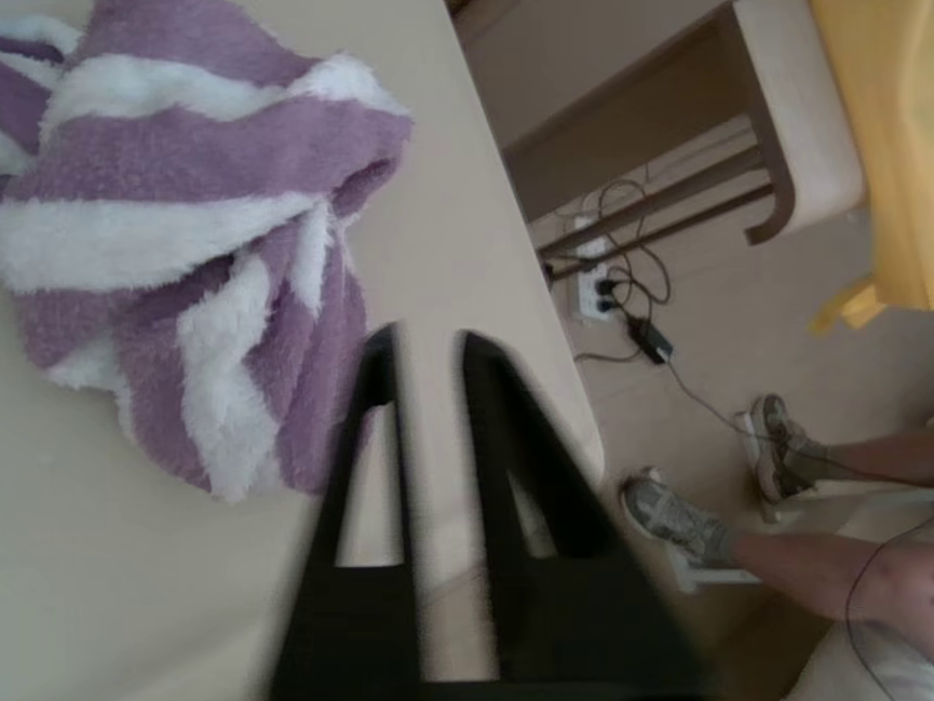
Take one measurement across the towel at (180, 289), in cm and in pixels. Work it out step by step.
Actual size: about 12.3 cm
Edges: (120, 418), (293, 51)
Size in the image = sqrt((293 - 120)^2 + (418 - 51)^2) = 406 px
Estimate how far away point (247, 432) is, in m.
0.196
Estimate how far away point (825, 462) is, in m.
1.449
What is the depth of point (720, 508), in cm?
147.4
